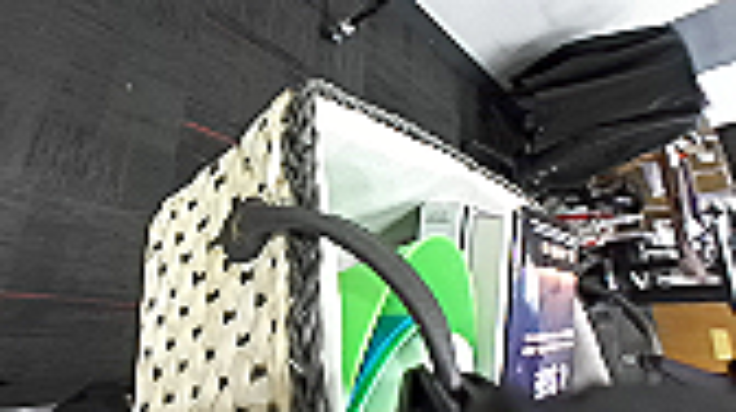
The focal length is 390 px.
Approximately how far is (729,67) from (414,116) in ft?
5.629

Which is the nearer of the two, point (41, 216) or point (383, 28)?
point (41, 216)

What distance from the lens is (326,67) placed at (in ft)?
4.502

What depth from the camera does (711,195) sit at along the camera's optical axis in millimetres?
2007

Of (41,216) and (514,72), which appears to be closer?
(41,216)

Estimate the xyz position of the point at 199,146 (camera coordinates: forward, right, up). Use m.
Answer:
(0.974, -0.406, 0.174)

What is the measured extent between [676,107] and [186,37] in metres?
1.594

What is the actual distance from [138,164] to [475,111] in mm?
1801

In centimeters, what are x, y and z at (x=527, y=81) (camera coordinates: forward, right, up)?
(180.4, 76.0, 62.6)

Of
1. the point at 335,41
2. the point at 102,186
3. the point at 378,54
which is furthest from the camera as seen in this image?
the point at 378,54

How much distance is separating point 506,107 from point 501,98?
0.070m

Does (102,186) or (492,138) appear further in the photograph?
(492,138)

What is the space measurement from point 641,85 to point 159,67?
160.1 centimetres

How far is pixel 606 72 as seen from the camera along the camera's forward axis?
5.203ft

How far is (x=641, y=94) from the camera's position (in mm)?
1427

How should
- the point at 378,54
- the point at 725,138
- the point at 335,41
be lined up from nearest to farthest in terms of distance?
the point at 335,41 < the point at 378,54 < the point at 725,138

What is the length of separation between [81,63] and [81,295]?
47.9cm

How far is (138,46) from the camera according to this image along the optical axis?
0.909 metres

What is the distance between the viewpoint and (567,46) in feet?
5.592

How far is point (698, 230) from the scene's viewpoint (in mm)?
1748

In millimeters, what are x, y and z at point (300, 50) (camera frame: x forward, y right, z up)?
(1299, -207, 552)

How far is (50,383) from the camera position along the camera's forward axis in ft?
2.242

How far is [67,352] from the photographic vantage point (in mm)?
709
